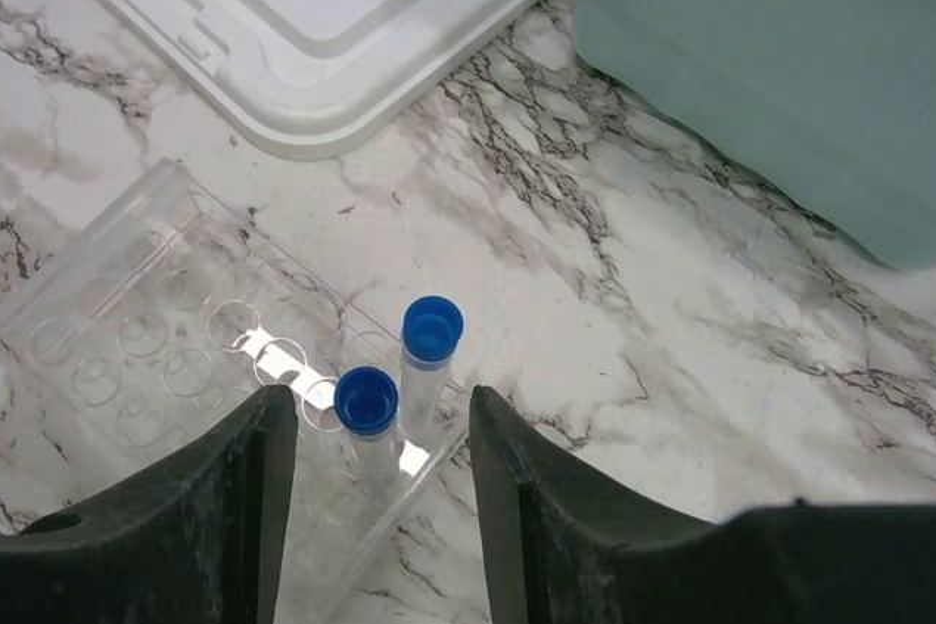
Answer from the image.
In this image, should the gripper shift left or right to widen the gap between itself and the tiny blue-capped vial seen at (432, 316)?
Left.
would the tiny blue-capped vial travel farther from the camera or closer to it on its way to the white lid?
Farther.
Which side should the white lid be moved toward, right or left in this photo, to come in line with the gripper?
Right.
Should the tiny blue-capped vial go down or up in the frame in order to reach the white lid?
Up.
